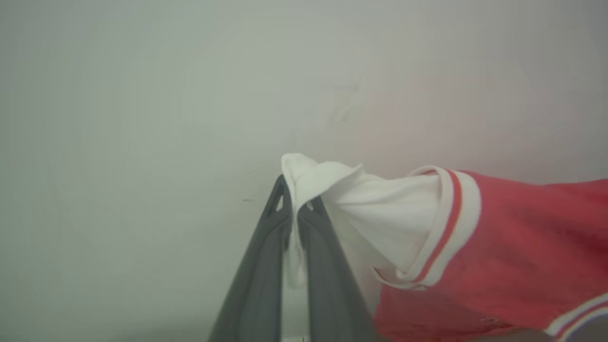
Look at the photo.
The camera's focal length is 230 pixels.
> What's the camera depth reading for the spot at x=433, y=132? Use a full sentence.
As far as I can tell, the spot at x=433, y=132 is 250 millimeters from the camera.
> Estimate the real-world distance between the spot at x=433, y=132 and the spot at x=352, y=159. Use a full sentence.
The distance of the spot at x=433, y=132 from the spot at x=352, y=159 is about 92 millimeters.
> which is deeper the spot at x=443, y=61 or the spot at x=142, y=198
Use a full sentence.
Given the spot at x=443, y=61 and the spot at x=142, y=198, the farther one from the lens is the spot at x=142, y=198.
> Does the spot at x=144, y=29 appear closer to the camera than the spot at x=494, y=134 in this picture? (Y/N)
Y
